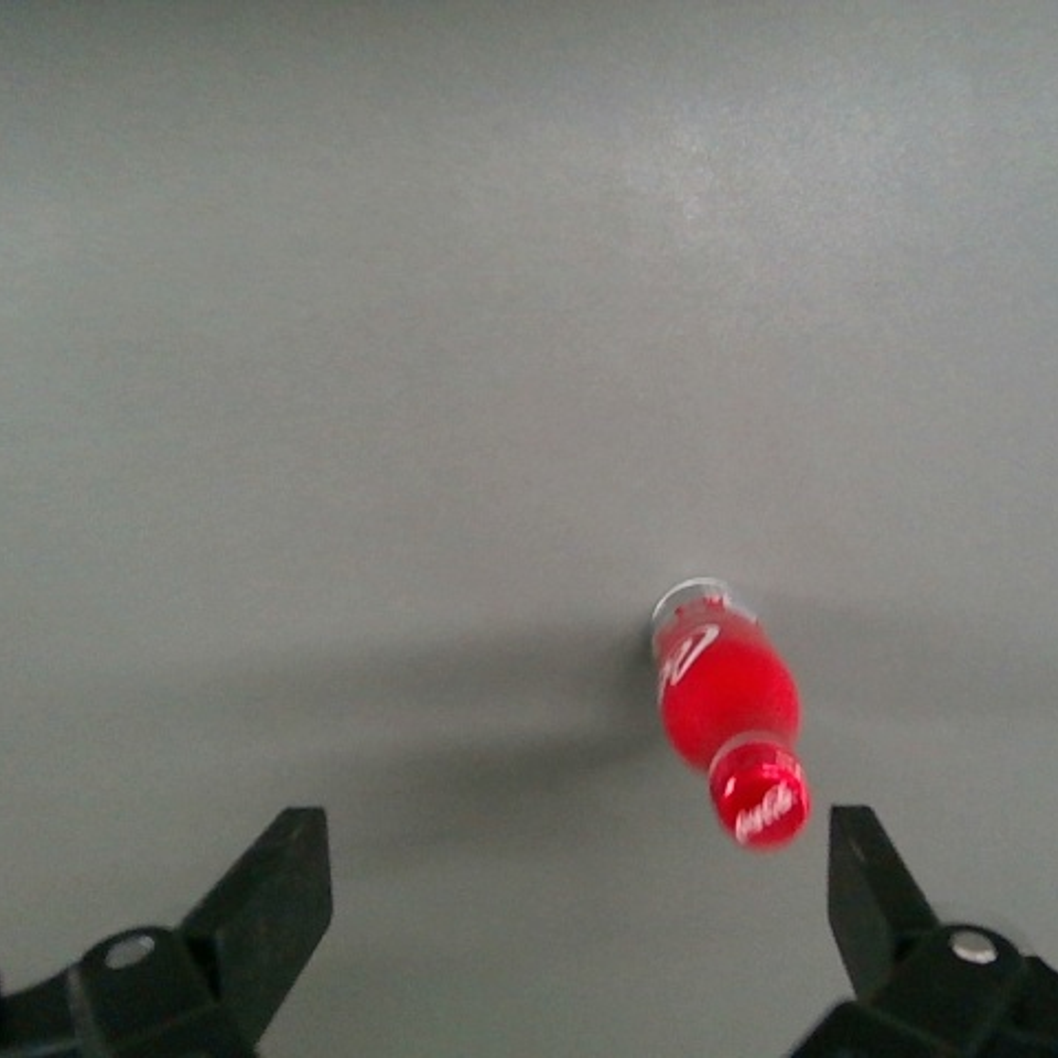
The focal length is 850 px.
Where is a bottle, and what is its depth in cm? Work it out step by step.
Location: (728, 695)
Edges: (677, 748), (791, 677)
Apparent span = √((791 − 677)² + (748 − 677)²) = 134 px
Physical span ≈ 4.8 cm
Distance = focal length × physical span / apparent span = 850 × 4.8 / 134 = 30.4 cm
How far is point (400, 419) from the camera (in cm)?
39.5
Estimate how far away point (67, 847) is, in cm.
41.8
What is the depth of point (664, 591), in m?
0.410
